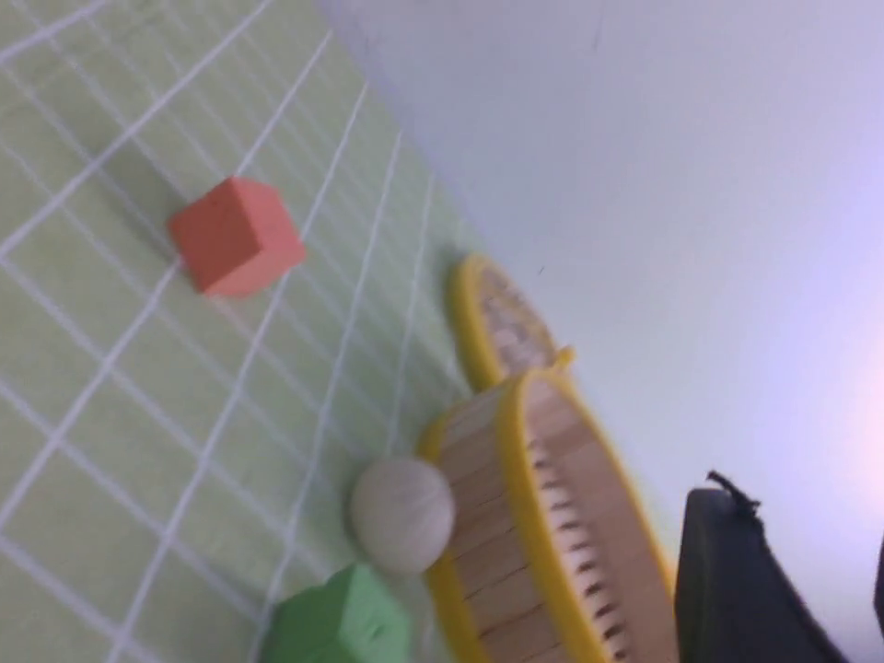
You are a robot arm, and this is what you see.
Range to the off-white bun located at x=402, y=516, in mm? around 364mm
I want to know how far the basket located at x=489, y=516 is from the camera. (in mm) around 408mm
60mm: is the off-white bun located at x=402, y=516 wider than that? nope
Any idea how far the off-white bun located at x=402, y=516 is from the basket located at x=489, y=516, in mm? around 59mm
